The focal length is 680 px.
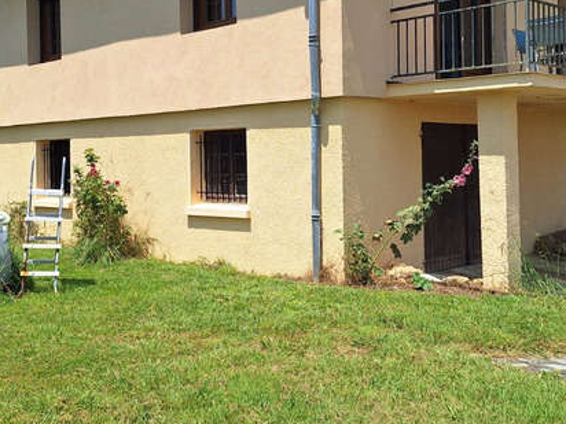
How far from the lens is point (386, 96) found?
29.7 ft

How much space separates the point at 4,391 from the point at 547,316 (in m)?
5.23

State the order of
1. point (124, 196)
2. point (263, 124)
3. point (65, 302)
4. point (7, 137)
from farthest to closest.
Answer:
point (7, 137)
point (124, 196)
point (263, 124)
point (65, 302)

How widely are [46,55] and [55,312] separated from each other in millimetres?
8171

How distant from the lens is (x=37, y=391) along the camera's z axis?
485 cm

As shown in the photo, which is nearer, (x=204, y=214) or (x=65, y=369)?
(x=65, y=369)

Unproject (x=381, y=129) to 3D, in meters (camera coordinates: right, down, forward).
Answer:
(1.33, -1.13, 9.13)

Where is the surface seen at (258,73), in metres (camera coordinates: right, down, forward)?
(-0.34, -1.96, 9.41)

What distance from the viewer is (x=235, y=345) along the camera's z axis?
20.0 feet

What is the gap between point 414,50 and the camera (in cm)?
930

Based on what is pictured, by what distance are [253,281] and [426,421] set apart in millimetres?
4736

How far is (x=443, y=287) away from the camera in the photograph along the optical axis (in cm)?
883

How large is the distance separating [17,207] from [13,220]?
0.33m

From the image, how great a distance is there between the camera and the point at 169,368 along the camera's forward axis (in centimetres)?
538

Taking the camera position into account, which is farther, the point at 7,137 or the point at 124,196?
the point at 7,137

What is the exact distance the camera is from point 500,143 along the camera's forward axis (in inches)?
335

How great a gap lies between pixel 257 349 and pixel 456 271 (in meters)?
5.32

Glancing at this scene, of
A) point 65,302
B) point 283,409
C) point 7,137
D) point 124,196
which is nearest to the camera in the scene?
point 283,409

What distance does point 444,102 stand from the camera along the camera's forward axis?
387 inches

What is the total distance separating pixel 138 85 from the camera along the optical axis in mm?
11175

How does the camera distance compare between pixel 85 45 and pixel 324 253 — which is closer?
pixel 324 253

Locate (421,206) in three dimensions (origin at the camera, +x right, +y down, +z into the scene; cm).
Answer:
(177, -8, 879)

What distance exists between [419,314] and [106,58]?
24.6 feet
